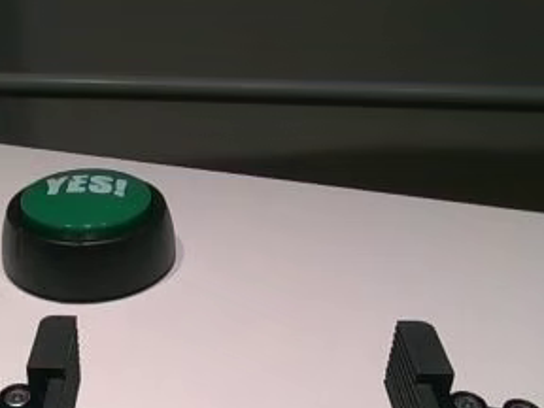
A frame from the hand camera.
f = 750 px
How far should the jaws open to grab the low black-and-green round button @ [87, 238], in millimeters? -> 82
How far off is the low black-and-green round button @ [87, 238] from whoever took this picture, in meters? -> 0.340
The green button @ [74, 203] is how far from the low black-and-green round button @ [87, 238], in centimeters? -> 2.6
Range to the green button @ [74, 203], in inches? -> 14.0
